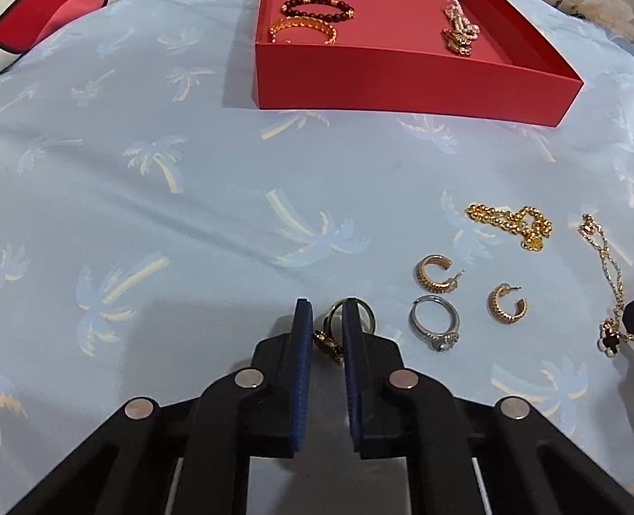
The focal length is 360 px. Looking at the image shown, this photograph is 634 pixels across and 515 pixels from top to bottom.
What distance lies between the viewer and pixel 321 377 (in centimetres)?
12.4

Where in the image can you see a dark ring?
(327, 330)

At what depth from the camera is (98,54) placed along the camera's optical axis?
10.39 inches

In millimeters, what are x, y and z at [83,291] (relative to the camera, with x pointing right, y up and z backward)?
(-101, -18, -133)

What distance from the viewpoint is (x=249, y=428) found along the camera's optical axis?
0.237 ft

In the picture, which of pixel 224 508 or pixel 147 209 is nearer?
pixel 224 508

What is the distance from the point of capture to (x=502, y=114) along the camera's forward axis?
8.88 inches

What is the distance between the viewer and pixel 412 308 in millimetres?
141

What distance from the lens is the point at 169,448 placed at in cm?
7.0

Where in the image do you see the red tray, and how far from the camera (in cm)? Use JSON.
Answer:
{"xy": [407, 86], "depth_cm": 20.5}

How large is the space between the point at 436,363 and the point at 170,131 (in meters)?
0.191

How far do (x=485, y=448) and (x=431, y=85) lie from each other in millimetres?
209

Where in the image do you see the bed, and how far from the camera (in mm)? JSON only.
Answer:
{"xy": [90, 186], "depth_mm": 166}

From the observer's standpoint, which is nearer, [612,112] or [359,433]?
[359,433]

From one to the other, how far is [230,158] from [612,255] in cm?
23.2

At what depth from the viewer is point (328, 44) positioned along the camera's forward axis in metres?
0.178

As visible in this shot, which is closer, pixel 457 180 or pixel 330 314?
pixel 330 314

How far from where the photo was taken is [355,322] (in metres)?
0.107

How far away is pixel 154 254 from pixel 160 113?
0.383 feet

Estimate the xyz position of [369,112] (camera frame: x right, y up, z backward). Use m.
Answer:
(0.034, 0.094, -0.220)
